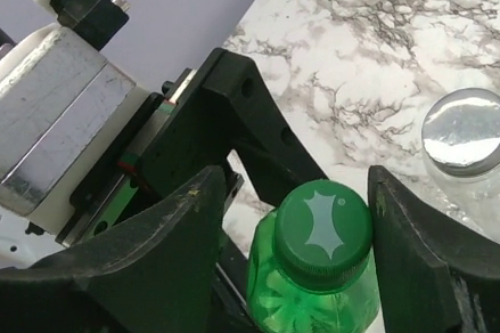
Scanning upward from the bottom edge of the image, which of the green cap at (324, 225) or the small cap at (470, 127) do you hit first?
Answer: the green cap
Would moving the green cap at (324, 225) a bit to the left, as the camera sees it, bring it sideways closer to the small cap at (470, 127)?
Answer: no
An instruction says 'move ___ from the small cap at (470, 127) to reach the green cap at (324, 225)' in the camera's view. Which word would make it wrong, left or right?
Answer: right
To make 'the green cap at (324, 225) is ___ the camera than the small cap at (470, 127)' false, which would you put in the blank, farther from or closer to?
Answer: farther from
